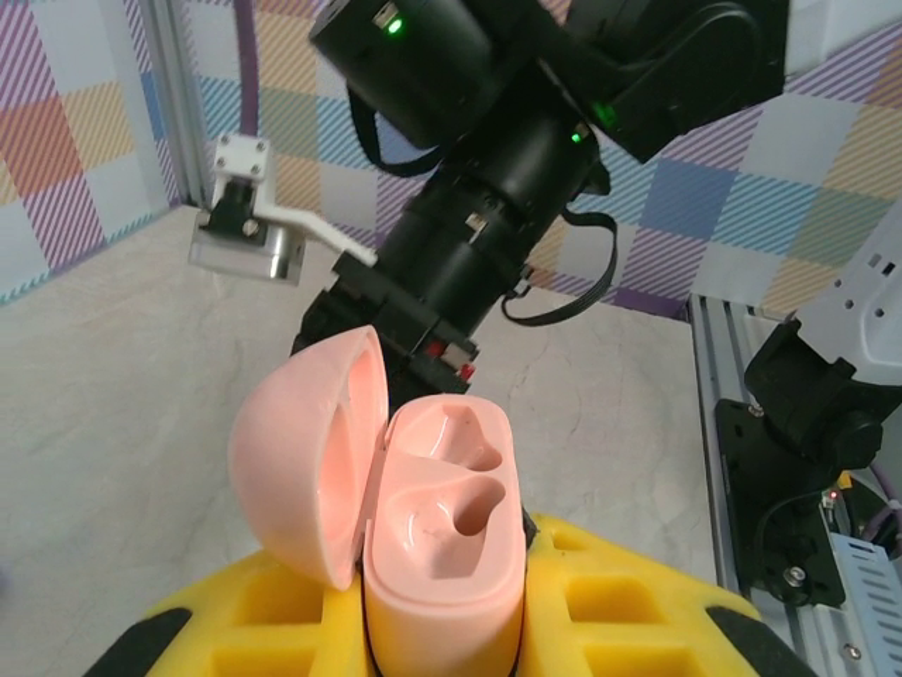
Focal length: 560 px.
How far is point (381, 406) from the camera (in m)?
0.095
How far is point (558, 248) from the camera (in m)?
0.742
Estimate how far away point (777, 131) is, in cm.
59.4
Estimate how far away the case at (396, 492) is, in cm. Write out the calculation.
True size ~ 4.3 cm
Opposite edges: (279, 370), (521, 623)
Size in the image = sqrt((521 - 279)**2 + (623 - 370)**2) = 350 px
Depth = focal length * true size / size in the image = 560 * 4.3 / 350 = 6.9 cm
